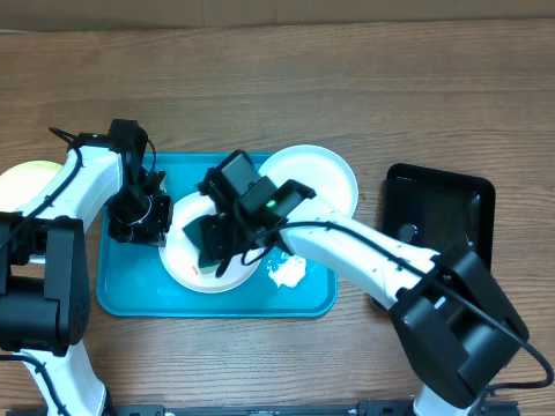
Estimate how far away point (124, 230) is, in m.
0.82
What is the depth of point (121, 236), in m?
0.83
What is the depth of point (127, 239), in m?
0.83
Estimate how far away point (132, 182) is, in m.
0.72
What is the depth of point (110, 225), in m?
0.84
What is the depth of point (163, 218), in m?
0.81
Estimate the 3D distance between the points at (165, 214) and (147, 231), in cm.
3.9
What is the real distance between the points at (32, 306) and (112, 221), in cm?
35.7
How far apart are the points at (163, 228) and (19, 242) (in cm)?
30.4
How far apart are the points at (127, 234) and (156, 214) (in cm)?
5.4
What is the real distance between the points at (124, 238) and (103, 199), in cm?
21.0
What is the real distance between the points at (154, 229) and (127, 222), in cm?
4.2
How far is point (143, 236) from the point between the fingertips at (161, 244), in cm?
8.3
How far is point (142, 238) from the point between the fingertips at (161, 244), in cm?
8.4
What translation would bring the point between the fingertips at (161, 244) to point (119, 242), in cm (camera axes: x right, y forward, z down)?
-5.8, -7.2, -0.9
